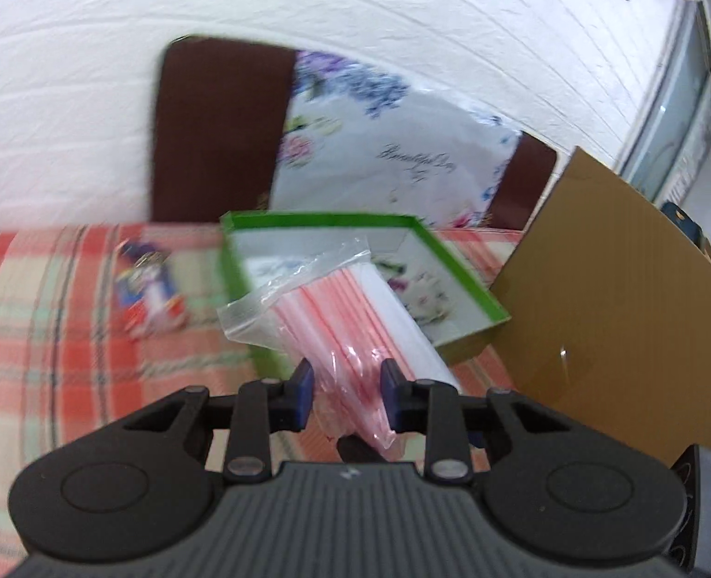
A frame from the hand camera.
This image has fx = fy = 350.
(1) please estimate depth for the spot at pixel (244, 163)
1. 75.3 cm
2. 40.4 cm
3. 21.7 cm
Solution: 2. 40.4 cm
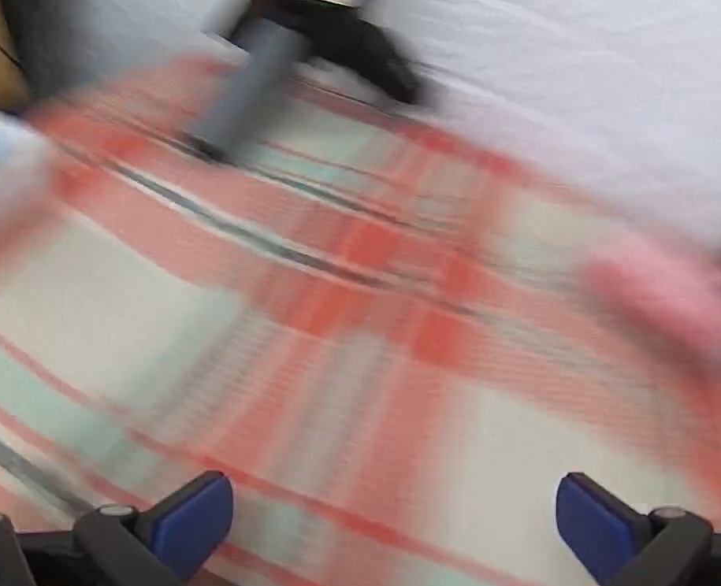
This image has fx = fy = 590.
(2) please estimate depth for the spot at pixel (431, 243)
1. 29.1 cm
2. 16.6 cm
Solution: 1. 29.1 cm
